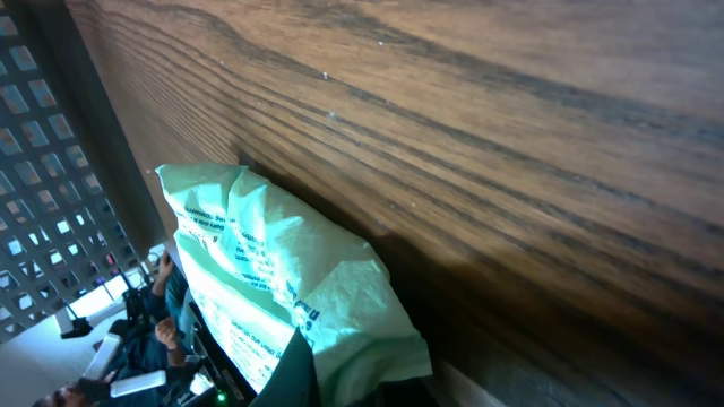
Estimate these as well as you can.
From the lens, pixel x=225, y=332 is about 14 centimeters away.
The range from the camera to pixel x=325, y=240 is 9 centimeters.
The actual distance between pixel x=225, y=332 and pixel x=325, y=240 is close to 8 centimeters.
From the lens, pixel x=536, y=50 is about 4 centimeters away.
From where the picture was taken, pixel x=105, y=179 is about 44 centimeters away.
